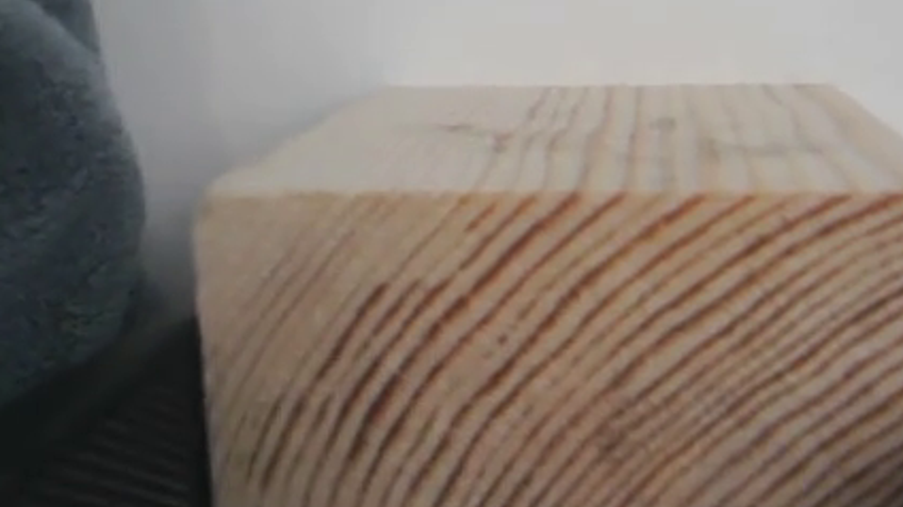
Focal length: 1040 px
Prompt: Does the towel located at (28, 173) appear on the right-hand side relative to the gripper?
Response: no

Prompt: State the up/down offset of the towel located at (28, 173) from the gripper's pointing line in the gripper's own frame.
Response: 1.4 centimetres up

